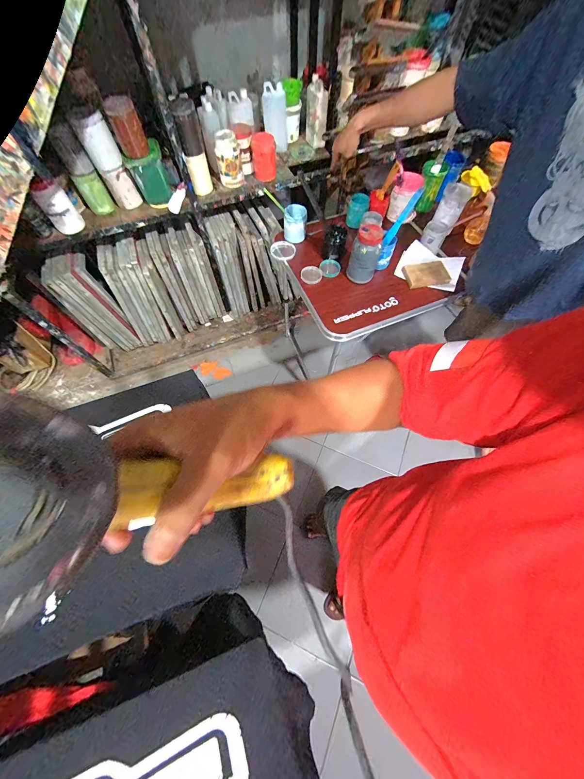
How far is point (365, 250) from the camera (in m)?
0.934
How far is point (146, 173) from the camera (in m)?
0.984
